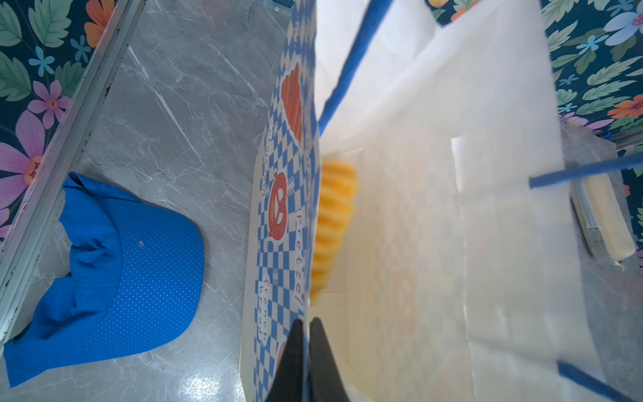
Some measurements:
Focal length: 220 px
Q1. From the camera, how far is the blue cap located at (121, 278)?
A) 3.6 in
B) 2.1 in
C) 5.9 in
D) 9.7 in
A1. D)

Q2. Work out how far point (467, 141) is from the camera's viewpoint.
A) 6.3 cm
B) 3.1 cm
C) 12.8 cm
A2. C)

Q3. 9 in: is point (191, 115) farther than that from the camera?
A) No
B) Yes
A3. B)

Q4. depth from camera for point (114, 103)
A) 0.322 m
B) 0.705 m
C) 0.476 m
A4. A)

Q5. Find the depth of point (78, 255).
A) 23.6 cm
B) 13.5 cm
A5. A)

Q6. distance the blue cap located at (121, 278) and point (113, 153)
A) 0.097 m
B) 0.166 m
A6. B)

